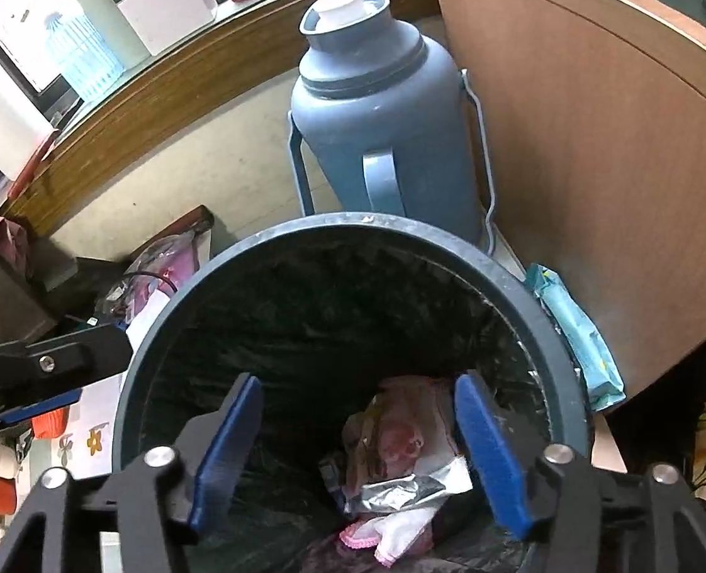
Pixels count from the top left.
How much distance separates the camera from the small pink-edged scrap at (389, 535)?
a: 0.491 meters
b: 0.195 meters
c: 0.309 meters
c

depth of pixel (455, 482)
a: 0.645 meters
b: 0.150 meters
c: 0.311 meters
c

how far is it the silver foil wrapper at (408, 488) to pixel (466, 96)
a: 0.359 meters
b: 0.113 meters
c: 0.063 meters
d: 0.201 meters
a

